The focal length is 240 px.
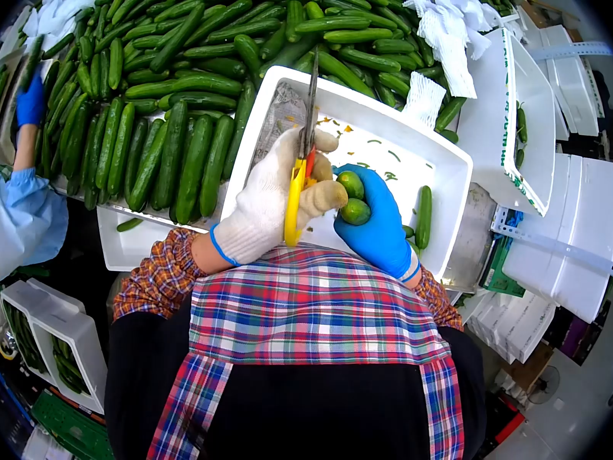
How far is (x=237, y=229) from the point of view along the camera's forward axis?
0.718 feet

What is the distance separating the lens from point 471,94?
0.377m

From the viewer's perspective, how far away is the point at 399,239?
285 millimetres

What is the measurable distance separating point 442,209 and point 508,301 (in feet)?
3.755

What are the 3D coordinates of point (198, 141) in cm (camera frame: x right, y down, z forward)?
(-17.0, -14.2, 32.9)

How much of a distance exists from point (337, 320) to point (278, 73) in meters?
0.328

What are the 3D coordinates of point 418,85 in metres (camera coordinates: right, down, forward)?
(0.238, -0.304, 0.385)

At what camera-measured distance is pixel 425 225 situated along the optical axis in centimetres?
45.0

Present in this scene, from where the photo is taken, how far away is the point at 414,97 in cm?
39.8

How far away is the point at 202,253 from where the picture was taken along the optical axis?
237 millimetres

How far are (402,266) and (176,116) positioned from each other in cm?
40.2

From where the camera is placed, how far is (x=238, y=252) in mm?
224

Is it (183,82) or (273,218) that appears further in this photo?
(183,82)

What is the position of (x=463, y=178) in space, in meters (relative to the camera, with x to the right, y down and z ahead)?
(0.315, -0.103, 0.388)

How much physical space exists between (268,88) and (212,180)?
17.4 cm

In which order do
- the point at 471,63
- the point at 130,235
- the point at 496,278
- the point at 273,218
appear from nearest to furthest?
the point at 273,218 → the point at 471,63 → the point at 496,278 → the point at 130,235

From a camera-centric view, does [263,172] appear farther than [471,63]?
No

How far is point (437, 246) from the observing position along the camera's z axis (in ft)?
1.408

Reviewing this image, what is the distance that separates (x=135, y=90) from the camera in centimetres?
30.3

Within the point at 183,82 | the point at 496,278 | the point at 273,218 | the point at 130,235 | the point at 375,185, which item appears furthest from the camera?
the point at 130,235

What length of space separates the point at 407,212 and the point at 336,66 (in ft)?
1.098

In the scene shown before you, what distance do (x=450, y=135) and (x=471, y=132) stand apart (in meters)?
0.068
